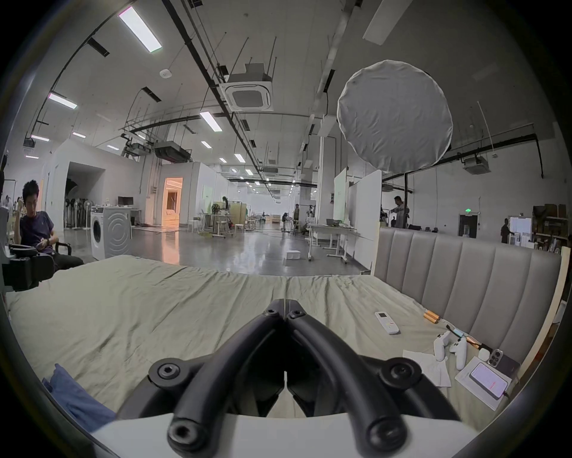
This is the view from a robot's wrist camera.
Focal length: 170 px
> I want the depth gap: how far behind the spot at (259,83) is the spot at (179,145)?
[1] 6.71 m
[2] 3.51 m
2
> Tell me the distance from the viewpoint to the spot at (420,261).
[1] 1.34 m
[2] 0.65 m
2
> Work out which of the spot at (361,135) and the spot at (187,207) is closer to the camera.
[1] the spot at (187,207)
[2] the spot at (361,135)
2
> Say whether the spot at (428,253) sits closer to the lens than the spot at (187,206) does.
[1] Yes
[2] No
1
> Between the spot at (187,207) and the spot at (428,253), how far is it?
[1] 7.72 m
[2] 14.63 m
1
